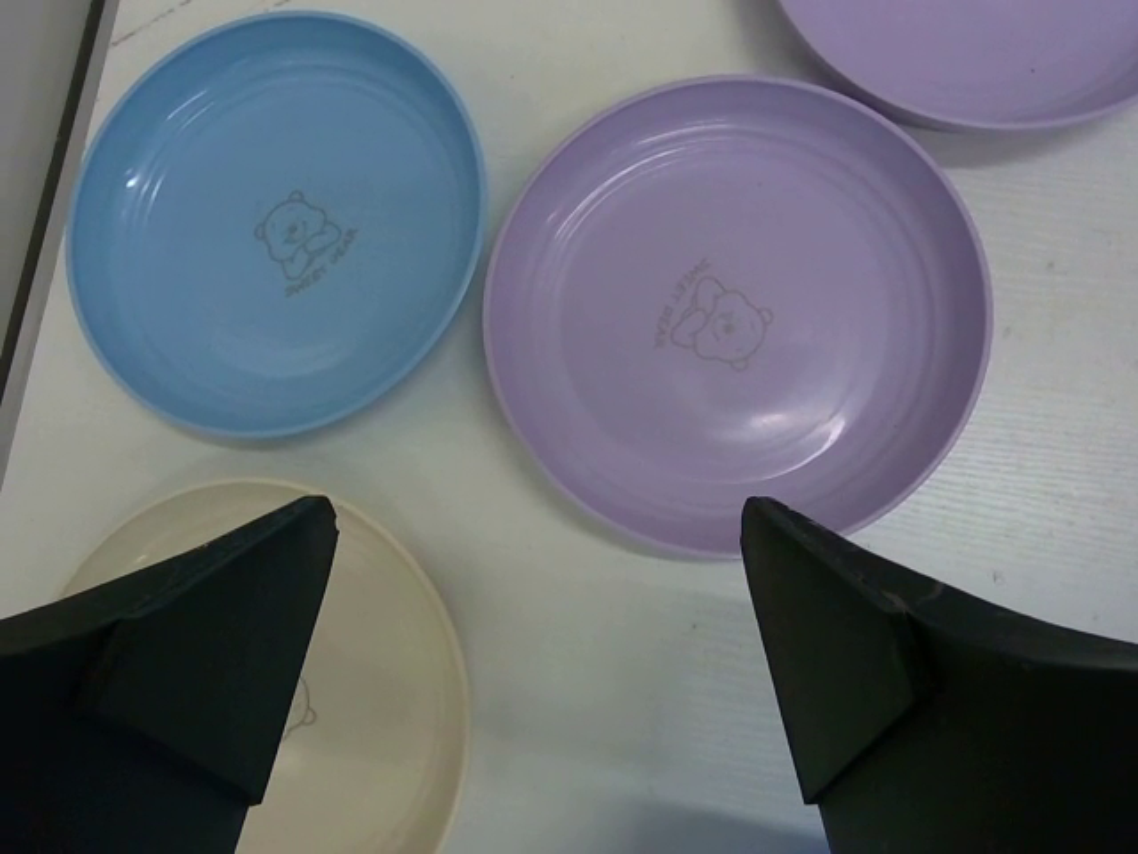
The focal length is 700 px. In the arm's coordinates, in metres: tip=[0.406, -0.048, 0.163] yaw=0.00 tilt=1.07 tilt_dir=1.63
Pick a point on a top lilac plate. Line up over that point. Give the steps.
Top lilac plate: at (937, 63)
Where the gripper would land: (600, 536)
Offset right in the image ≈ 0.152 m
Offset up in the image ≈ 0.202 m
Image right, in the arm's axes = (cos(yaw), sin(yaw)) = (cos(0.00), sin(0.00)) = (1.000, 0.000)
Image up, in the arm's axes = (-sin(yaw), cos(yaw)) = (0.000, 1.000)
Move = offset right * image right + offset up * image up = 0.152 * (1.000, 0.000) + 0.202 * (0.000, 1.000) = (0.152, 0.202) m
Target = tip + move = (0.406, -0.048) + (0.152, 0.202) = (0.558, 0.154) m
Distance to move = sqrt(0.152^2 + 0.202^2) = 0.253 m
Already lined up (within 0.02 m)? 0.253 >= 0.02, so no
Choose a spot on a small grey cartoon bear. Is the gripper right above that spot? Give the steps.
Small grey cartoon bear: at (297, 232)
Where the gripper would land: (600, 536)
Offset right in the image ≈ -0.140 m
Offset up in the image ≈ 0.143 m
Image right, in the arm's axes = (cos(yaw), sin(yaw)) = (cos(0.00), sin(0.00)) = (1.000, 0.000)
Image up, in the arm's axes = (-sin(yaw), cos(yaw)) = (0.000, 1.000)
Move = offset right * image right + offset up * image up = -0.140 * (1.000, 0.000) + 0.143 * (0.000, 1.000) = (-0.140, 0.143) m
Target = tip + move = (0.406, -0.048) + (-0.140, 0.143) = (0.266, 0.095) m
Distance to move = sqrt((-0.140)^2 + 0.143^2) = 0.200 m
Lined up (within 0.02 m)? 0.200 >= 0.02, so no
